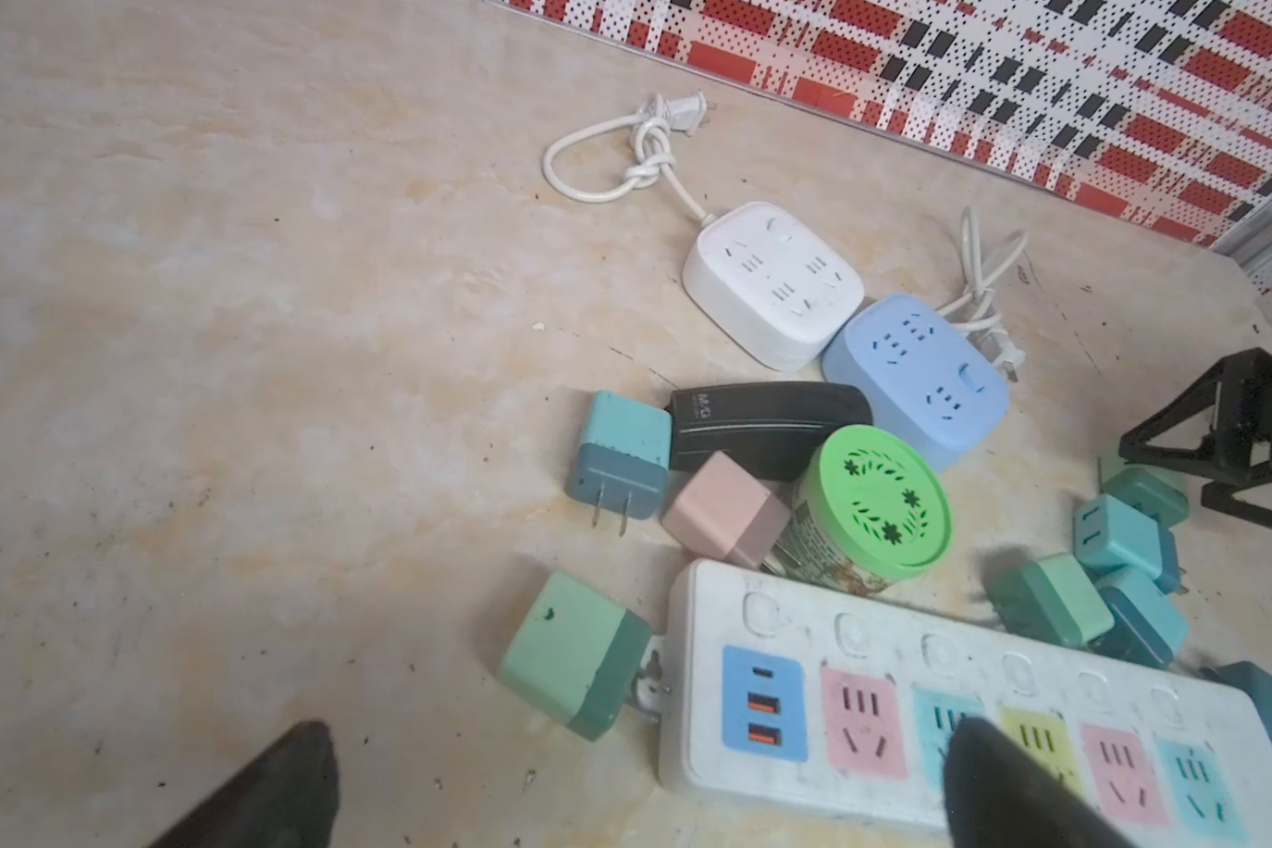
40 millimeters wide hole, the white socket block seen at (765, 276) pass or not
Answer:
nope
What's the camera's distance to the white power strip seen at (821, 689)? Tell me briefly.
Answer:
Measured from the camera, the white power strip seen at (821, 689) is 244 millimeters away.
